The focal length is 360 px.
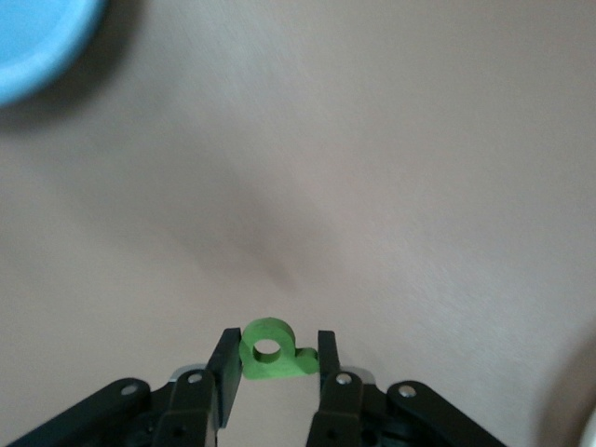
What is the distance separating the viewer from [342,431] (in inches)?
3.39

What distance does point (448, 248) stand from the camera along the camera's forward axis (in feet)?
0.697

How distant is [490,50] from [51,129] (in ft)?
0.869

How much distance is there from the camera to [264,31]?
20.8cm

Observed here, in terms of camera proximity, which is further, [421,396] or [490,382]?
[490,382]

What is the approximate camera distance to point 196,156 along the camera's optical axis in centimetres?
21.8

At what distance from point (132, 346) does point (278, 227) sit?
0.411 ft

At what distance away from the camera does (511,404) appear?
0.719 feet

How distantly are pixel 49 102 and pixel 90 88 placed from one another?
0.028m

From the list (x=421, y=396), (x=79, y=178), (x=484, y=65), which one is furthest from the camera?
(x=79, y=178)

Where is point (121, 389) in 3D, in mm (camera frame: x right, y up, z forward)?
(-54, -49, 108)

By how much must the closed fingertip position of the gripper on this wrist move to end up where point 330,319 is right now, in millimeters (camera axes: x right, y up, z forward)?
(28, 5, 58)

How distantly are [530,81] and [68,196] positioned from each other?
284 mm

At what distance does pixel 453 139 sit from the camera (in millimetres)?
206

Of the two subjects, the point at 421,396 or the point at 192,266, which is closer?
the point at 421,396

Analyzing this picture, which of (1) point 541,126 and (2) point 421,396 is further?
(1) point 541,126

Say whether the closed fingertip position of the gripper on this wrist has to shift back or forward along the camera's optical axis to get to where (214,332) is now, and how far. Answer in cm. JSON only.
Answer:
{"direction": "forward", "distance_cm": 6.5}

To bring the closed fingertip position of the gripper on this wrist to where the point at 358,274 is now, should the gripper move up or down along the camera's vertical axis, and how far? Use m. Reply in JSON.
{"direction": "up", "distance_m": 0.034}

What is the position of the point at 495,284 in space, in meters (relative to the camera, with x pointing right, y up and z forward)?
(0.115, -0.034, 0.213)

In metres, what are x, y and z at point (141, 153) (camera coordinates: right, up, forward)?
(-0.098, 0.046, 0.221)

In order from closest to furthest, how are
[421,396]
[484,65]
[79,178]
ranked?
[421,396] < [484,65] < [79,178]

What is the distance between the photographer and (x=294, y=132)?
212 millimetres

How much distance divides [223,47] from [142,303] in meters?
0.165

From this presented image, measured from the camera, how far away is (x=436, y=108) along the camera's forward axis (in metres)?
0.205

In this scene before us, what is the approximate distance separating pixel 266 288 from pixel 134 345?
0.097m

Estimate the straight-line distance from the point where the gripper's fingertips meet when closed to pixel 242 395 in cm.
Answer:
8.6

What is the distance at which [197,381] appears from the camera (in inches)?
4.56
